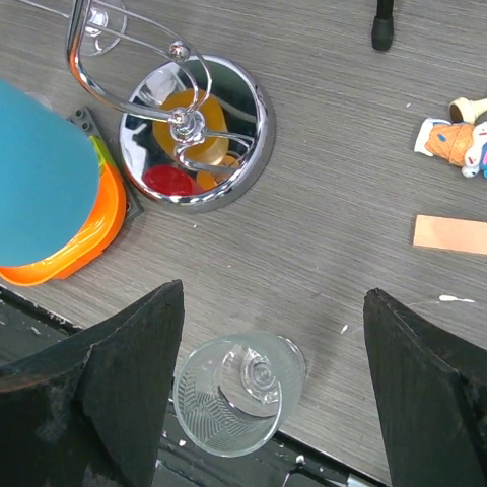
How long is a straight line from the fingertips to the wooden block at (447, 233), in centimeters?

~22.9 cm

